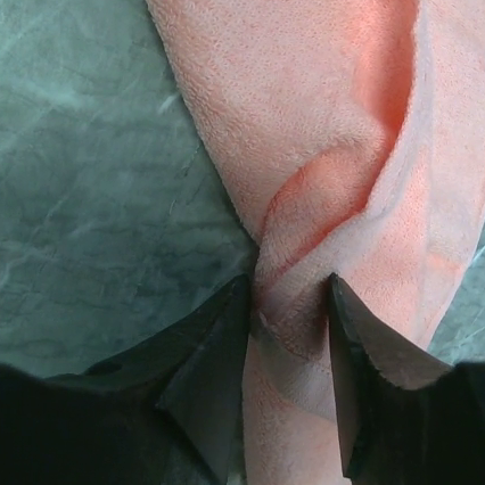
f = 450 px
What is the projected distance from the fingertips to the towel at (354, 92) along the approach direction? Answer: Approx. 0.048 m.
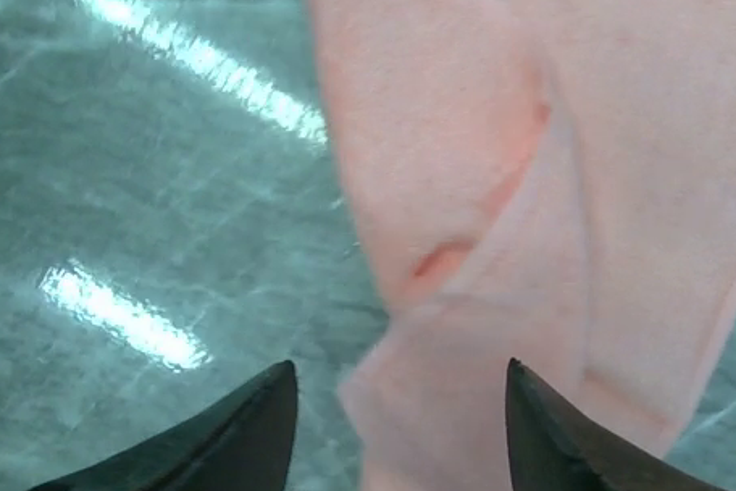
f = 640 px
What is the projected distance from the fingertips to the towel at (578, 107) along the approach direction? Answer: Approx. 0.127 m.
